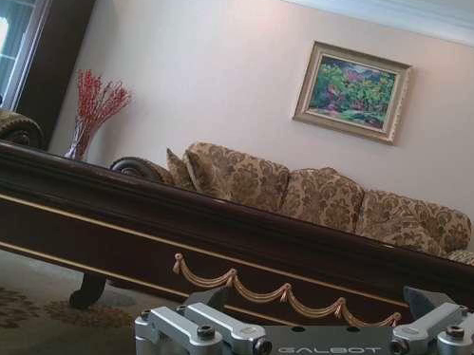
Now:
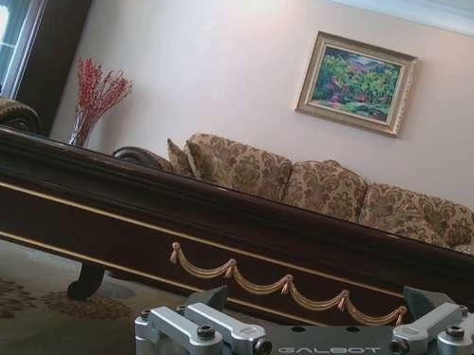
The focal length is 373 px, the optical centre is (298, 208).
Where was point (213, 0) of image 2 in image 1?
[210, 11]
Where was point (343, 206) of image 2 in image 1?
[340, 213]
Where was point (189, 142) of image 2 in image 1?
[188, 152]
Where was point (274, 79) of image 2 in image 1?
[271, 88]
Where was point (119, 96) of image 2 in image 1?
[118, 106]
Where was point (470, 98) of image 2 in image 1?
[464, 105]
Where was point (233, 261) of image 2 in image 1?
[233, 271]
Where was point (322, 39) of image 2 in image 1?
[318, 48]
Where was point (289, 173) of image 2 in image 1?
[287, 180]
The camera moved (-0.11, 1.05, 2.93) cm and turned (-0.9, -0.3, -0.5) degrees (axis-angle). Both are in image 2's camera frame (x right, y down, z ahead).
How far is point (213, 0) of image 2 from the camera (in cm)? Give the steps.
Match in image 1: (210, 11)
Lens distortion: small
Without the rotation = (210, 11) rotated by (0.9, 0.3, 0.5) degrees = (213, 3)
Shift in y = 3 - 0 = 3 px, too small to triangulate
Depth ≈ 291.6 cm
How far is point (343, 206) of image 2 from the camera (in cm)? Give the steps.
Match in image 1: (340, 213)
Lens distortion: small
Without the rotation = (340, 213) rotated by (0.9, 0.3, 0.5) degrees = (342, 208)
Shift in y = 208 - 206 = 2 px, too small to triangulate
Depth ≈ 247.7 cm
